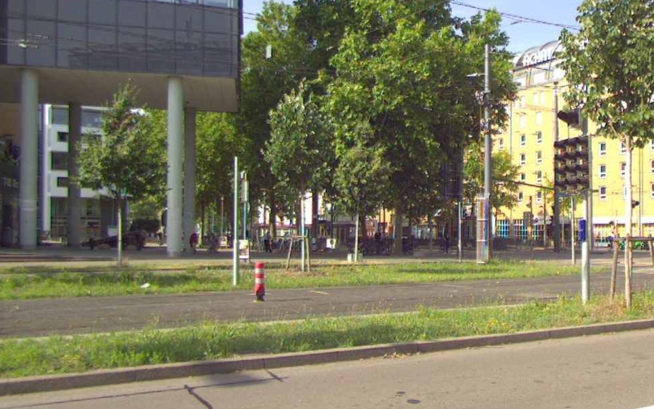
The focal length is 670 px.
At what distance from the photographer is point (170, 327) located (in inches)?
391

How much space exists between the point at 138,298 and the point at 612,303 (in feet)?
32.6

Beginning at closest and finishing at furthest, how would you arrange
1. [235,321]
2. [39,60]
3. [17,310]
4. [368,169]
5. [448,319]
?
[448,319]
[235,321]
[17,310]
[368,169]
[39,60]

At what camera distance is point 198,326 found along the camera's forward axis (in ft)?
31.7

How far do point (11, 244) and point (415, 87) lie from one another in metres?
23.9

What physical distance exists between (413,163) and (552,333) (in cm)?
3373

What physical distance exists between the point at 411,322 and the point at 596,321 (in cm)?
255

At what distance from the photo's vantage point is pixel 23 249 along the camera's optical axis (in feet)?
116

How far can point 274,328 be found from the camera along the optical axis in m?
9.26

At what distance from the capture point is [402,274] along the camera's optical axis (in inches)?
829

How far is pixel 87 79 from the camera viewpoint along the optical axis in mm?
41958

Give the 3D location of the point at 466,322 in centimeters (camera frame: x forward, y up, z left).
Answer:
(870, -151, -187)

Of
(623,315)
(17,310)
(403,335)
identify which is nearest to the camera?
(403,335)

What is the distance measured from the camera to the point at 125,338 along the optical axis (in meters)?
8.81

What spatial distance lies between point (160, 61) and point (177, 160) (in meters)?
5.33

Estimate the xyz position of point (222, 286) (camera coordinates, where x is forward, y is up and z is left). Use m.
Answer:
(17.93, -2.07, 2.66)

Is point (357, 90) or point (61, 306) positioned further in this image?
point (357, 90)

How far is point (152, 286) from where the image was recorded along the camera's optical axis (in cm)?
1750

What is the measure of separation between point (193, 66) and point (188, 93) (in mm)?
6717

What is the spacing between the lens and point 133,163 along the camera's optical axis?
30749mm

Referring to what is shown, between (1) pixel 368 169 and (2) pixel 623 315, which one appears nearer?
(2) pixel 623 315

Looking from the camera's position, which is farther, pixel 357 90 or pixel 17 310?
pixel 357 90

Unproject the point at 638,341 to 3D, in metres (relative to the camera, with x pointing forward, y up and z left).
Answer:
(7.74, -1.61, -3.81)
